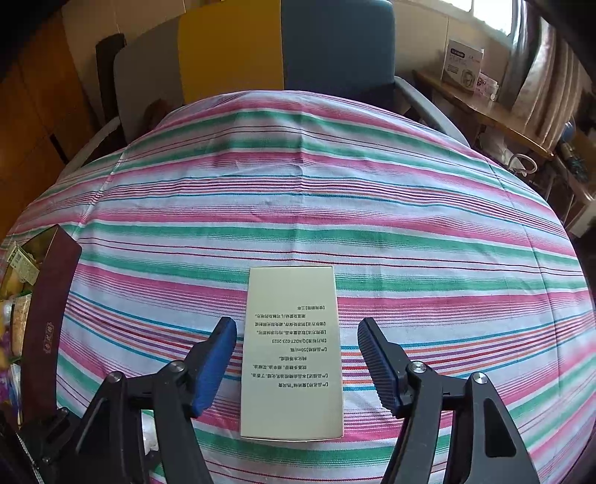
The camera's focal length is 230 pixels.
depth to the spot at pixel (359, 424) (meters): 0.12
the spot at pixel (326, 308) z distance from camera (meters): 0.12
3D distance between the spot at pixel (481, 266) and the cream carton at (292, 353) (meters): 0.21
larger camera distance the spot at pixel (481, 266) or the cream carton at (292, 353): spot at pixel (481, 266)
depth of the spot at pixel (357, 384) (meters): 0.14
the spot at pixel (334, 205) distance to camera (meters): 0.22
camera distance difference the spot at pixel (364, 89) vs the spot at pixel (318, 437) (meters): 0.50
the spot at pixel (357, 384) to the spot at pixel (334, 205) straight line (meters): 0.16
